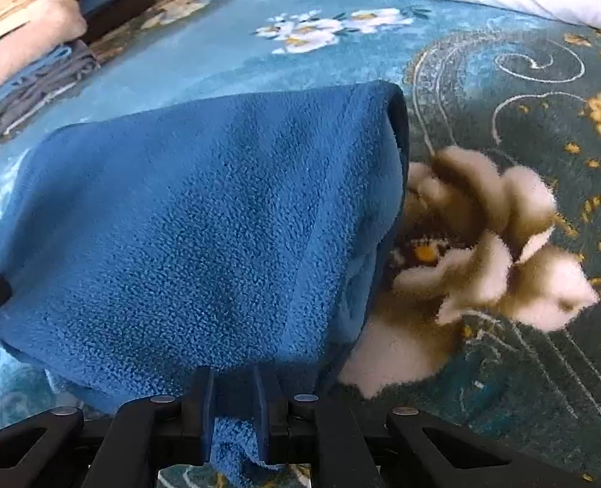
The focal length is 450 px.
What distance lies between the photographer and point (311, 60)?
444mm

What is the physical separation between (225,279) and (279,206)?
1.38 inches

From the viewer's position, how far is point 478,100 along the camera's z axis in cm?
31.1

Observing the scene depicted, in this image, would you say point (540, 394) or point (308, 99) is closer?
point (540, 394)

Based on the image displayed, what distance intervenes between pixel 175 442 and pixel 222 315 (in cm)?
6.5

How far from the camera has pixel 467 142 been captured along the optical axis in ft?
0.916

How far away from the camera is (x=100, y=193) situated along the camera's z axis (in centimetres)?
19.5

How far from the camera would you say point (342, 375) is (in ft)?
0.628

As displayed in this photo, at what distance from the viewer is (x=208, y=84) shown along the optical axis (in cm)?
47.7

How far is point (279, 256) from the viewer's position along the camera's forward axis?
0.153m

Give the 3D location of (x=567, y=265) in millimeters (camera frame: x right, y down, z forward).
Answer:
(132, 8, 194)

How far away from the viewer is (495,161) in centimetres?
25.9

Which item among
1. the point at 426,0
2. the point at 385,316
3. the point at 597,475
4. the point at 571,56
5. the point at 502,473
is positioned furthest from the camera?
the point at 426,0

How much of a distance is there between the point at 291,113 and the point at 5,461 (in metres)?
0.183

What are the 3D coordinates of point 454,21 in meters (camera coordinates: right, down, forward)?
(0.172, -0.238, 0.424)

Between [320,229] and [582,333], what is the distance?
12.7cm

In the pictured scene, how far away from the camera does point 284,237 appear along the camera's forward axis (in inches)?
6.17

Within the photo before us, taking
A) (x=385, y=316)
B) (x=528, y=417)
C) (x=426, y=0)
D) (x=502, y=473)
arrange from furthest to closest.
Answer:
(x=426, y=0) > (x=385, y=316) > (x=528, y=417) > (x=502, y=473)

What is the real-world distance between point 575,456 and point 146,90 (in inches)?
22.48

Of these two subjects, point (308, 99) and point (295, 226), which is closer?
point (295, 226)

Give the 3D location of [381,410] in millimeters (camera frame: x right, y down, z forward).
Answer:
(35, 68, 176)

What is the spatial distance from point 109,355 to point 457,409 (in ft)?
0.442

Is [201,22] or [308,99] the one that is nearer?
[308,99]
